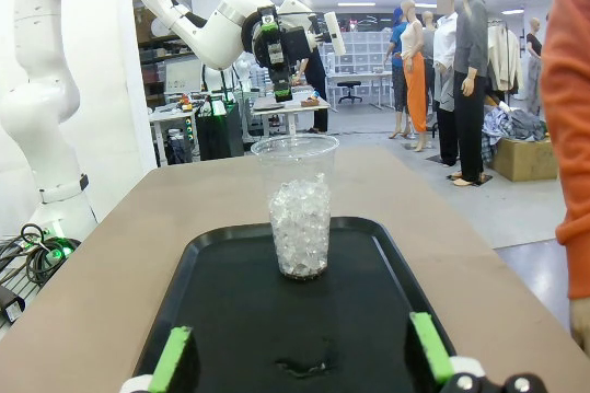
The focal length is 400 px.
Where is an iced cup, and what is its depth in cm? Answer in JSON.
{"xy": [296, 162], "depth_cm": 38.0}
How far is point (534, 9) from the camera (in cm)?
490.9
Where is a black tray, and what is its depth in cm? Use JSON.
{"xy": [266, 328], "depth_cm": 34.9}
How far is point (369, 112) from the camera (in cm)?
561.8
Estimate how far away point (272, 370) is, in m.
0.298
